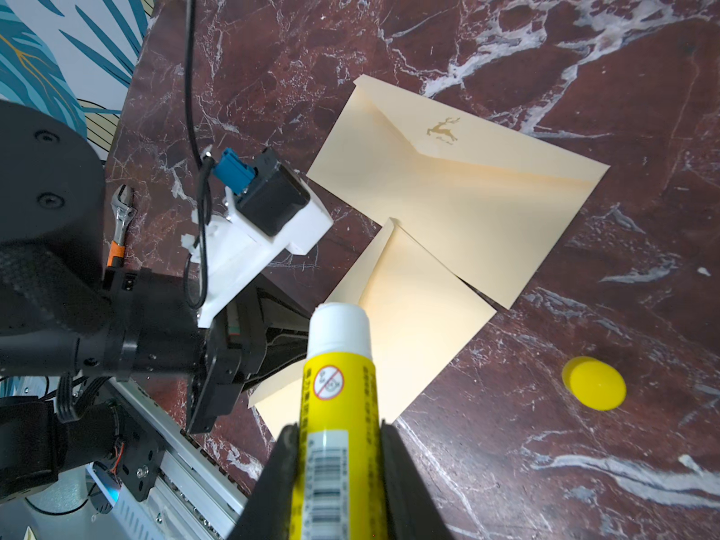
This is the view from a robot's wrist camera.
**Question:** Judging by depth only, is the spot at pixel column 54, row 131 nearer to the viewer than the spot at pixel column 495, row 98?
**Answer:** Yes.

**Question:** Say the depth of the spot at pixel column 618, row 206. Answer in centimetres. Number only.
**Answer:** 21

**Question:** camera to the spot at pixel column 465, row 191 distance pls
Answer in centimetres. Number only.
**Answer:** 25

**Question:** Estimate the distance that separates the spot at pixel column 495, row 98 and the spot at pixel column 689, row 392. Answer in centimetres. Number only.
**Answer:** 22

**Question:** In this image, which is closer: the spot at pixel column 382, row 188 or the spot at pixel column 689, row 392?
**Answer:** spot at pixel column 689, row 392

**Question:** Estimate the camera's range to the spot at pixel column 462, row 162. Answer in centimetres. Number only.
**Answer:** 26

